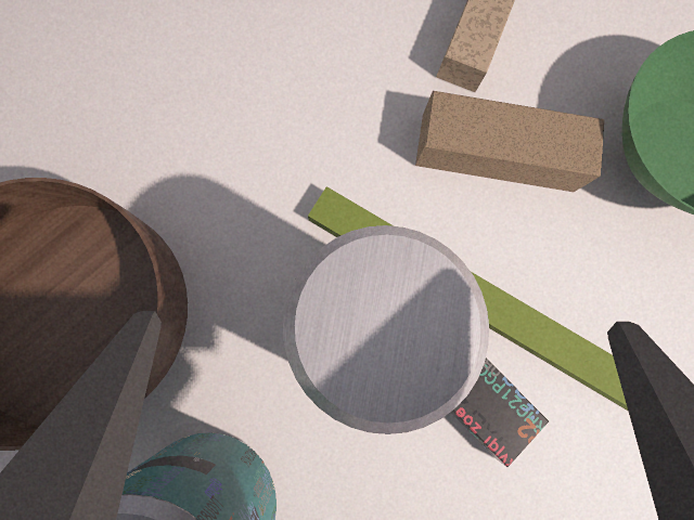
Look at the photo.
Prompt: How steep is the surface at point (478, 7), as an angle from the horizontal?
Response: around 0°

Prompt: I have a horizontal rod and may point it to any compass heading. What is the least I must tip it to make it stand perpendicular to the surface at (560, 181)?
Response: around 0°

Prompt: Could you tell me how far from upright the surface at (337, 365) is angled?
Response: around 90°

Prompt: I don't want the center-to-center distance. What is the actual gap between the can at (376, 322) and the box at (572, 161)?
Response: around 7.0 centimetres

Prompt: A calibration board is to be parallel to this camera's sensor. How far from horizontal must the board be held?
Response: around 10°

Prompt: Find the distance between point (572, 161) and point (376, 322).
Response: around 17.3 centimetres

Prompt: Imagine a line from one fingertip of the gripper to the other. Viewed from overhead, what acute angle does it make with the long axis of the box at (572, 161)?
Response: around 8°

